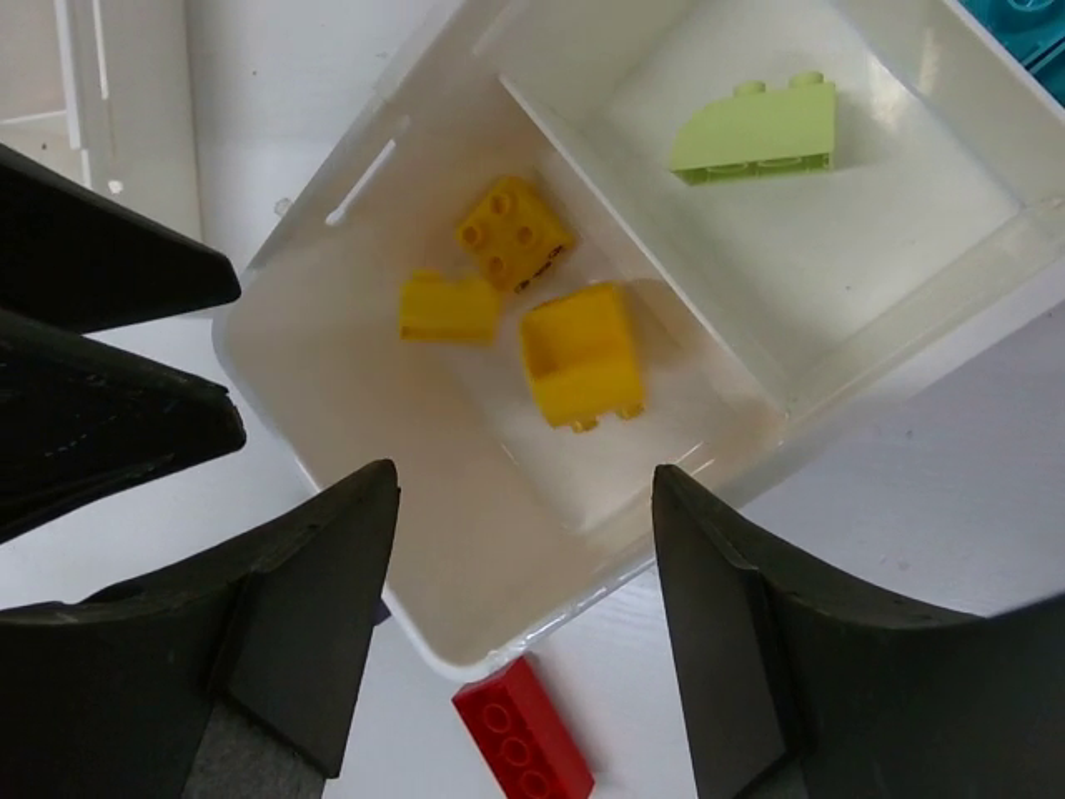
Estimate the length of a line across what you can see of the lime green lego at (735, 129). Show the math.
Real size ≈ 4.4 cm
Endpoints: (678, 136), (833, 119)
Size in the image = √((833 - 678)² + (136 - 119)²) = 156 px
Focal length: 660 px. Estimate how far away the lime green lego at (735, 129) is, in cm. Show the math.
Depth = focal length · real size / size in the image = 660 · 4.4 / 156 = 18.6 cm
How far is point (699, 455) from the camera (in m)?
0.244
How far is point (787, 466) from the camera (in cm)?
14.7
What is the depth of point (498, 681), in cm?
27.0
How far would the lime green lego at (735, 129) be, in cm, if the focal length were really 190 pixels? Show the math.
Depth = focal length · real size / size in the image = 190 · 4.4 / 156 = 5.4 cm
